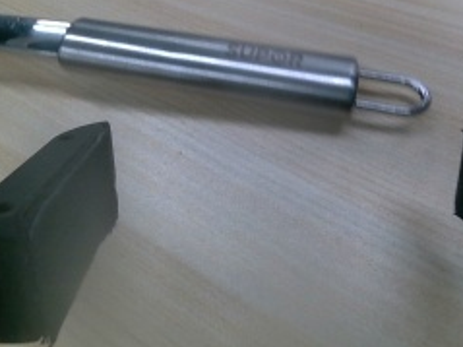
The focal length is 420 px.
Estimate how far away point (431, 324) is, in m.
0.107
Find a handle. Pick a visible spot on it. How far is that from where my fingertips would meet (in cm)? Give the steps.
Where the fingertips would meet: pixel (282, 140), depth ≈ 11.2 cm
Handle: pixel (310, 76), depth ≈ 13.5 cm
Ahead = object depth - fingertip depth = 13.5 - 11.2 = 2.3 cm
Right of the fingertips ≈ 1.1 cm
Down from the fingertips ≈ -1.9 cm
Distance = √(ahead² + right² + down²) = √(2.3² + 1.1² + (-1.9)²) = 3.2 cm
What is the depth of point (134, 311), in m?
0.117
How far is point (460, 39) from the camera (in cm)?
14.8
